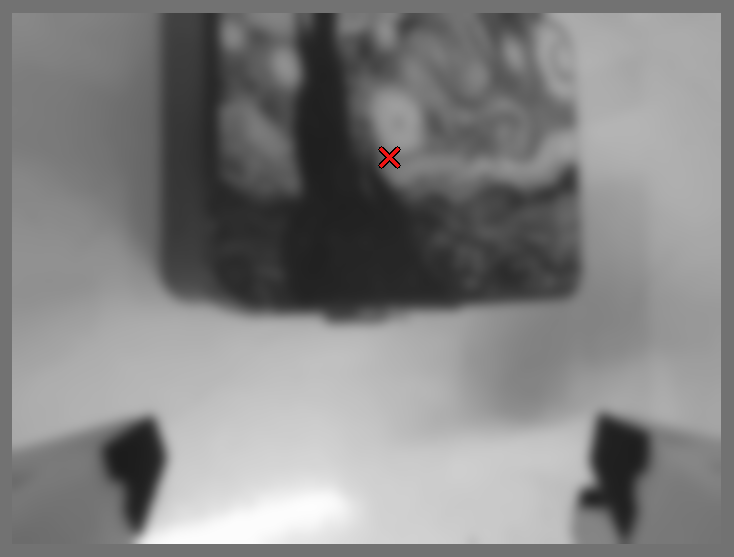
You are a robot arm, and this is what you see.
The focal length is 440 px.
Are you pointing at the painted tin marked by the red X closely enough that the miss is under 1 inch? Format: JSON {"result": false}
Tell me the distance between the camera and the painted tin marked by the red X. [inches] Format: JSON {"result_in": 5.5}
